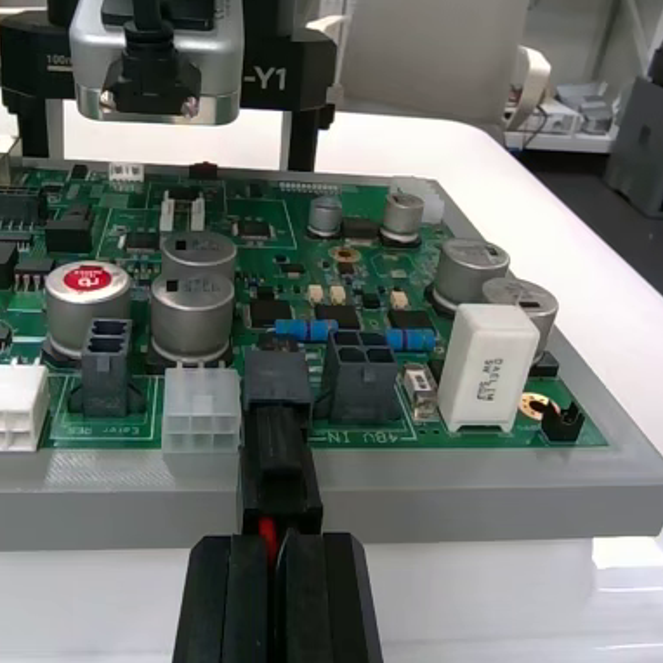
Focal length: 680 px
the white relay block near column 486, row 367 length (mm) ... 24
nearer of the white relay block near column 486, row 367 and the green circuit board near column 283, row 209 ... white relay block
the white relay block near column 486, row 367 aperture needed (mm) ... 15
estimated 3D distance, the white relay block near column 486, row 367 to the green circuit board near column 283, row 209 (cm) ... 11.2
